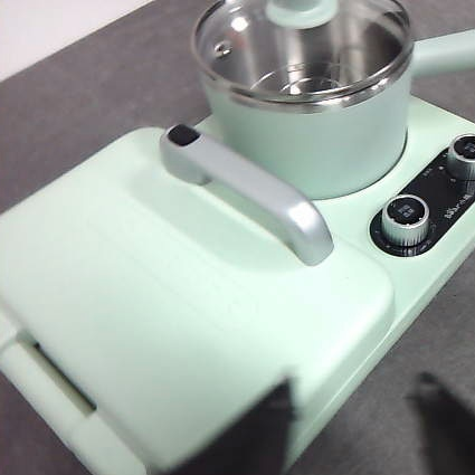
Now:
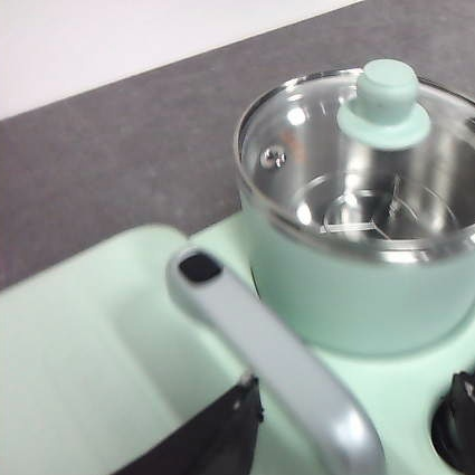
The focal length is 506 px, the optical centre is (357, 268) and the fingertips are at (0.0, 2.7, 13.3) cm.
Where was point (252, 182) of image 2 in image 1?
[211, 69]
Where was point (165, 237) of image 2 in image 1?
[154, 131]
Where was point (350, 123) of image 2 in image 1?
[276, 14]
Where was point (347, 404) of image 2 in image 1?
[299, 196]
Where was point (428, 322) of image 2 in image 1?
[364, 160]
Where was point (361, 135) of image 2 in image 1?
[286, 22]
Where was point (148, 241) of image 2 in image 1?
[142, 136]
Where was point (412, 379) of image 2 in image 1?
[357, 204]
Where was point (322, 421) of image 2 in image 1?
[281, 208]
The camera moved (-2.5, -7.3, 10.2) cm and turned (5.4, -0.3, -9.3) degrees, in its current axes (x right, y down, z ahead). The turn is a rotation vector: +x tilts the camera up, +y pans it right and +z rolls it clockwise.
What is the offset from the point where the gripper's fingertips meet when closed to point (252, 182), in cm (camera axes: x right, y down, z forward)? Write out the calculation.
Match in image 1: (211, 69)
Lens distortion: small
Without the rotation = (211, 69) rotated by (-5.4, 0.3, 9.3) degrees = (248, 103)
Shift in y = 103 - 182 = -79 px
Pixels from centre = 103 - 268 = -165 px
Depth = (focal length * move down - pixels from centre * move ahead) / shift = (506 * (-7.3) - (-165) * 10.2) / (-79) = (-3693.8 - (-1683)) / (-79) = -2010.8 / (-79) = 25.5 cm
Right of the camera = (x - centre x) * depth / focal length = (252 - 357) * 25.5 / 506 = -5.3 cm
Down from the camera = (y - centre y) * depth / focal length = (182 - 268) * 25.5 / 506 = -4.3 cm
From the fingertips = (right, down, depth) - fingertips = (-5.3, -4.3, 25.5) - (0.0, 2.7, 13.3) = (-5.3, -7.0, 12.2) cm
Between the fingers? no
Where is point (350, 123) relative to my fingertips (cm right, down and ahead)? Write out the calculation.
Match in image 1: (276, 14)
Lens distortion: small
Without the rotation = (276, 14) rotated by (-5.4, 0.3, 9.3) degrees = (319, 62)
Shift in y = 62 - 123 = -61 px
Pixels from centre = 62 - 268 = -206 px
Depth = (focal length * move down - pixels from centre * move ahead) / shift = (506 * (-7.3) - (-206) * 10.2) / (-61) = (-3693.8 - (-2101.2)) / (-61) = -1592.6 / (-61) = 26.1 cm
Right of the camera = (x - centre x) * depth / focal length = (350 - 357) * 26.1 / 506 = -0.4 cm
Down from the camera = (y - centre y) * depth / focal length = (123 - 268) * 26.1 / 506 = -7.5 cm
From the fingertips = (right, down, depth) - fingertips = (-0.4, -7.5, 26.1) - (0.0, 2.7, 13.3) = (-0.4, -10.2, 12.8) cm
Between the fingers? no
